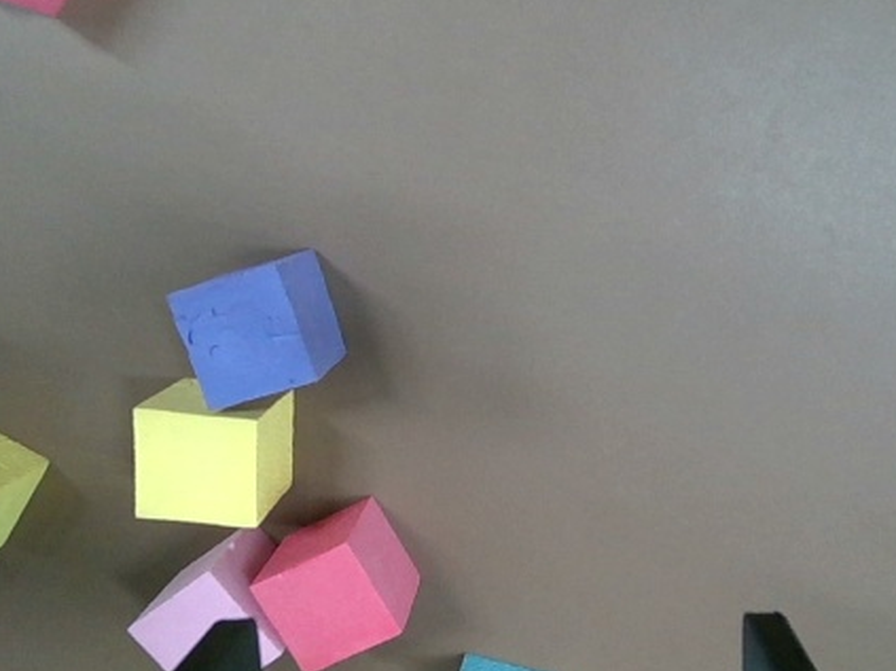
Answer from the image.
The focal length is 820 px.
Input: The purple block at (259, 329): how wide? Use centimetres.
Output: Maybe 7.5 centimetres.
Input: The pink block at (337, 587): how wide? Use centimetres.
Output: Maybe 7.9 centimetres.
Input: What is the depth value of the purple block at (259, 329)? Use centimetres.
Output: 40.0 centimetres or so.
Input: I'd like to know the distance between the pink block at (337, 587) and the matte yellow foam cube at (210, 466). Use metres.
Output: It comes to 0.090 metres.
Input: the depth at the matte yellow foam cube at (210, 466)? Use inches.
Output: The camera is 16.3 inches from the matte yellow foam cube at (210, 466).
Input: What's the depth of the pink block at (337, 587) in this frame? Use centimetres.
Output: That's 42.8 centimetres.
